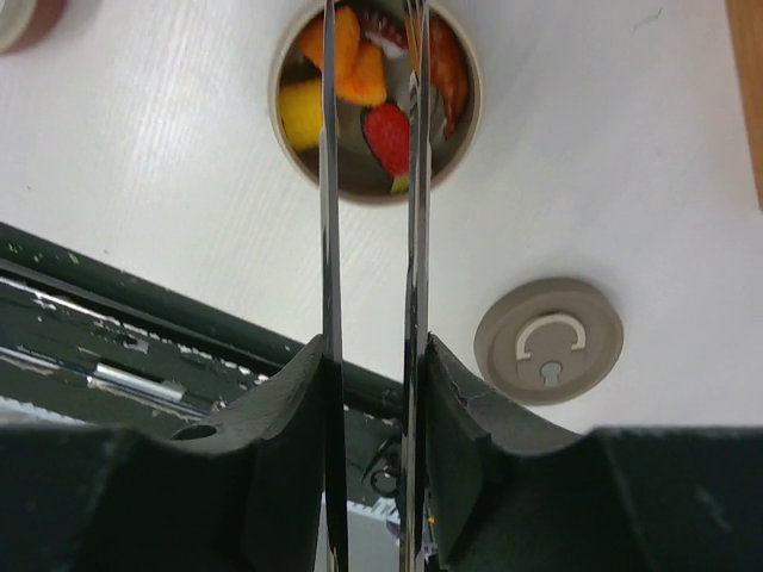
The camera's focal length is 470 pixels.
Operator: Right or left: which way to slide the gripper toward the beige lid at pixel (550, 339)?
Robot: right
